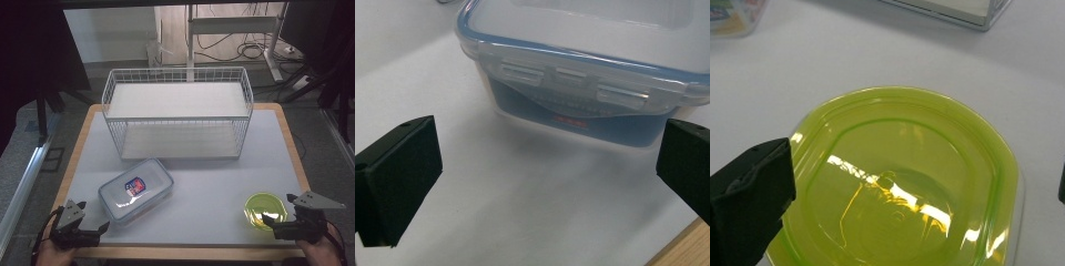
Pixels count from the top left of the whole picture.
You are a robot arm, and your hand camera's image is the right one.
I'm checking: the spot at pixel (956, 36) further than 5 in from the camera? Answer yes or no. Yes.
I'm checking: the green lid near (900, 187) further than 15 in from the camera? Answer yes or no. No.
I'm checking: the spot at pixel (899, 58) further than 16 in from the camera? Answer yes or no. No.
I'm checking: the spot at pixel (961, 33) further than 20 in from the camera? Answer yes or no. No.
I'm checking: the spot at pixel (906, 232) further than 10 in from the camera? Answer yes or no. No.
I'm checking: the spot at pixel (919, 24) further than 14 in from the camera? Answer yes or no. No.
